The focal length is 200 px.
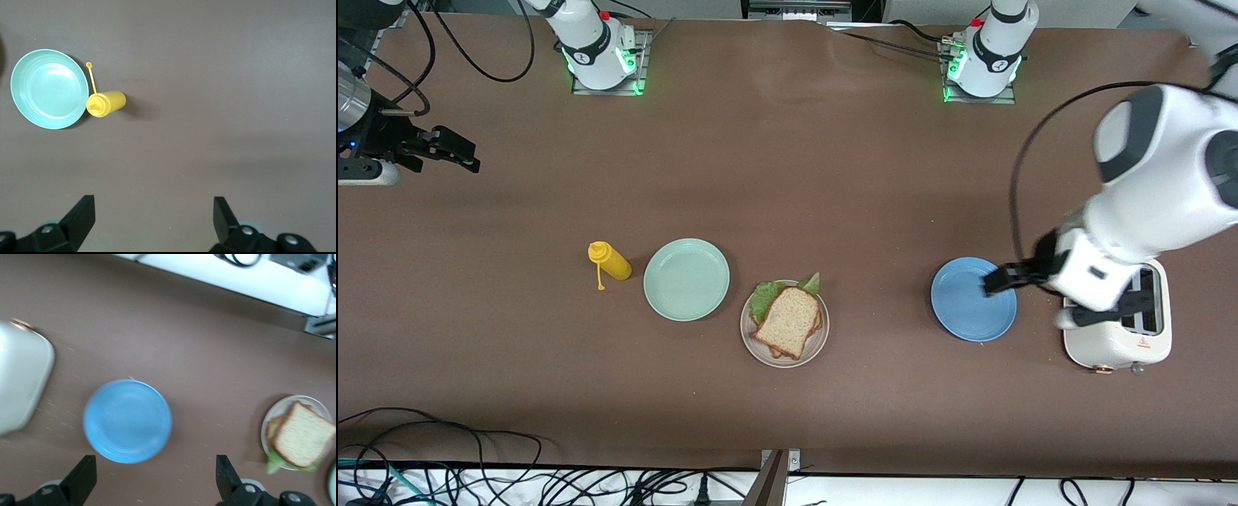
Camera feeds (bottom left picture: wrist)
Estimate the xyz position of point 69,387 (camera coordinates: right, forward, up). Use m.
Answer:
(-0.237, 0.479, -0.014)

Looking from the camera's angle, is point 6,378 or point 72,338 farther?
point 72,338

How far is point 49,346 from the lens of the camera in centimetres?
45.2

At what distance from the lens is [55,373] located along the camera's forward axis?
47.4 cm

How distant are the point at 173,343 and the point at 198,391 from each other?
135 mm

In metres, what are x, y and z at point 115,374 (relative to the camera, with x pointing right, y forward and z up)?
(-0.130, 0.489, 0.020)

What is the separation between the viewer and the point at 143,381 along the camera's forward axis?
0.497 m

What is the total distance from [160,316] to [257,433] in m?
0.394

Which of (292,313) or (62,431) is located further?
(292,313)

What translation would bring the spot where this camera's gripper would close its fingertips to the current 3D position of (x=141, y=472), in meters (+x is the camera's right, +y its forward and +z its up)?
(-0.061, 0.346, -0.165)

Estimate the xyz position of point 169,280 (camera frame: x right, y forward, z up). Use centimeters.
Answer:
(-0.1, 49.1, 24.7)

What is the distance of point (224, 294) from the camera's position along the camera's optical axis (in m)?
0.508

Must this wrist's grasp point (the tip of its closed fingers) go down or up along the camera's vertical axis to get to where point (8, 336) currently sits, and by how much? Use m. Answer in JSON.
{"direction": "up", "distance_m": 0.136}

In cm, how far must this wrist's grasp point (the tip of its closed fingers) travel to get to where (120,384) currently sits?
33.1

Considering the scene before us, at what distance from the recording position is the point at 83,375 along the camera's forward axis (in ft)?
1.577

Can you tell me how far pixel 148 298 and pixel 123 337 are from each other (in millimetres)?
112

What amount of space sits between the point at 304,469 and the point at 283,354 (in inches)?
12.06

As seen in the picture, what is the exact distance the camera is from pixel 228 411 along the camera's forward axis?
52.5cm

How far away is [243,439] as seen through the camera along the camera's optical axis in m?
0.535

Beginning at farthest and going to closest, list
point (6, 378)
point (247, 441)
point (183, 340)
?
point (247, 441), point (183, 340), point (6, 378)

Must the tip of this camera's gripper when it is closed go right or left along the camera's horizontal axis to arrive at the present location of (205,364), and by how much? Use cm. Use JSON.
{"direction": "right", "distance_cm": 10.0}

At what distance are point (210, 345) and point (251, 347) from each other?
4.34 inches

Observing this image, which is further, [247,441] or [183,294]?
[247,441]

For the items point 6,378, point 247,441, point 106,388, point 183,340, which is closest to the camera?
point 6,378

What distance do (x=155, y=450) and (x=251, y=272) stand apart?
50.2 centimetres

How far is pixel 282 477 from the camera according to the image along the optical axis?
553 millimetres

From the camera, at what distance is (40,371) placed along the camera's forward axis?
428 millimetres
